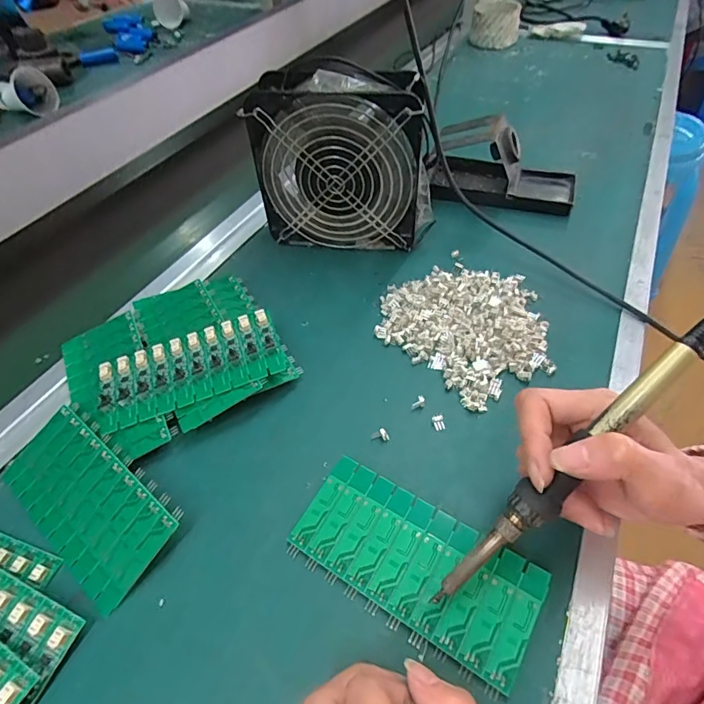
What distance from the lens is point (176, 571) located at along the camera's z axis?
0.882 feet

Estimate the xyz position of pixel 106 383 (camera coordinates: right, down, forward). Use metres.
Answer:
(-0.186, 0.024, 0.342)

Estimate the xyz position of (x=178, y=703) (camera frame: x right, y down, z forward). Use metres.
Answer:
(-0.088, 0.179, 0.230)

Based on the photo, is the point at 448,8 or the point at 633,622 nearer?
the point at 633,622

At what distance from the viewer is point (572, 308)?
0.400 meters

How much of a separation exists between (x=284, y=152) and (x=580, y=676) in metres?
0.473

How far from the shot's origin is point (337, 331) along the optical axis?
0.395 m

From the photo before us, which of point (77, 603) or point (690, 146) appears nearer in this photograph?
point (77, 603)

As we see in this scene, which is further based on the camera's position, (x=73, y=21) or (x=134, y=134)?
(x=73, y=21)

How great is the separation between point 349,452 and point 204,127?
1.771ft

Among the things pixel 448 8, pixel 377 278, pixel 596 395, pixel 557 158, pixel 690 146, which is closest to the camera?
pixel 596 395

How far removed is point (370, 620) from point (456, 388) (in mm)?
169

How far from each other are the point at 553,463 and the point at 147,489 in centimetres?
23.7

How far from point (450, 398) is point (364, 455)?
8.0 centimetres

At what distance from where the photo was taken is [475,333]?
1.205 ft

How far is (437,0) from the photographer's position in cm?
101.9

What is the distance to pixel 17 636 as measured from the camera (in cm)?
24.3

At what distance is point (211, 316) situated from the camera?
0.373 metres

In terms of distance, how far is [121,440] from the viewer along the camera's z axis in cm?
31.4

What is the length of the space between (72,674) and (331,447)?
187mm

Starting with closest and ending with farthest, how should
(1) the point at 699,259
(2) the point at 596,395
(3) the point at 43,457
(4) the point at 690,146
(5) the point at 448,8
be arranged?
(2) the point at 596,395 → (3) the point at 43,457 → (5) the point at 448,8 → (4) the point at 690,146 → (1) the point at 699,259

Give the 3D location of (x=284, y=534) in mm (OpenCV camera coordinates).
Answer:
(-42, 114, 280)

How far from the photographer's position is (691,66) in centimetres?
172.1
